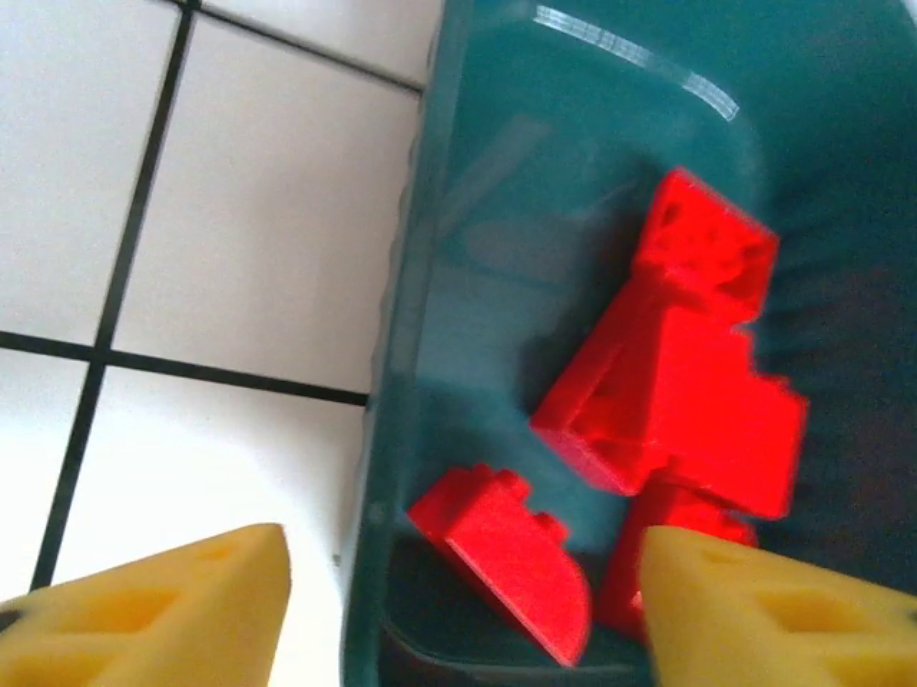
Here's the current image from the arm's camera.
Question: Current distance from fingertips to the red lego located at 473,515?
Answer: Estimated at 0.041 meters.

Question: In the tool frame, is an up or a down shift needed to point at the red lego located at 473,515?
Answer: Go down.

